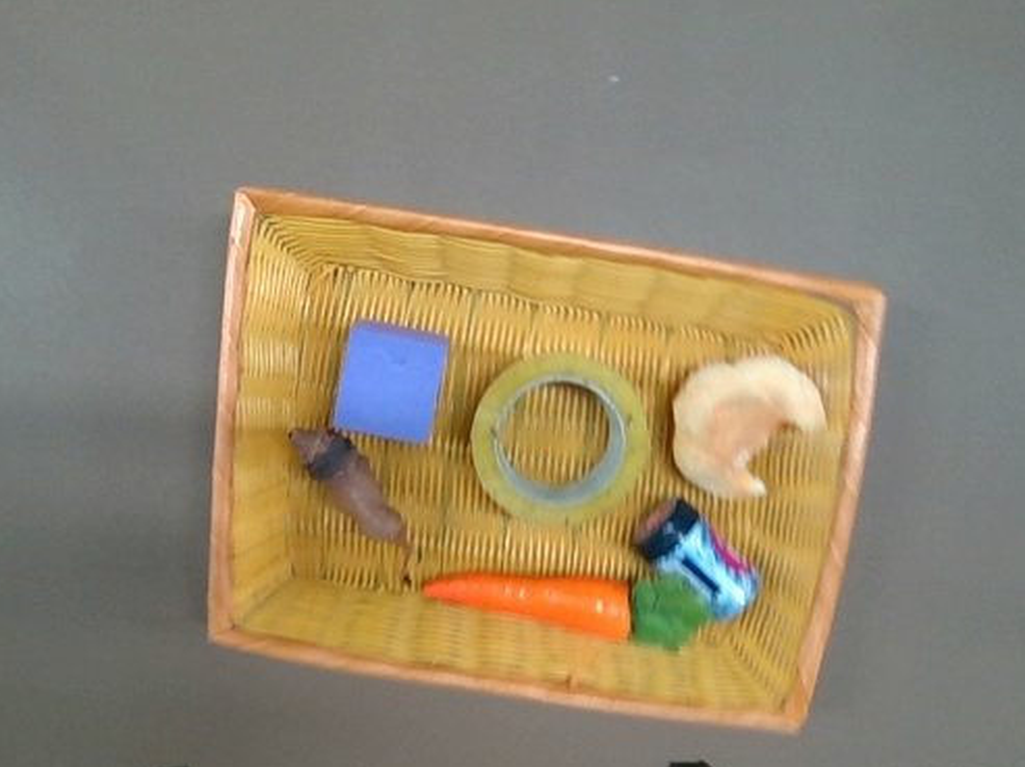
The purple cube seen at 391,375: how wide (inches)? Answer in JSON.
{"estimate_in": 2.3}
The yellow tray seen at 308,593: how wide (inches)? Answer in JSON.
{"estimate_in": 15.6}
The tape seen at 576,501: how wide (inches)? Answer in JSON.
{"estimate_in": 4.4}
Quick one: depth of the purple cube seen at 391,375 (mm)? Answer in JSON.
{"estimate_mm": 485}
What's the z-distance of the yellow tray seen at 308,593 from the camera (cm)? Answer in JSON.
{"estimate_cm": 55.1}
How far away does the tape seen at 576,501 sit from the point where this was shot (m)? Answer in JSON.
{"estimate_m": 0.526}
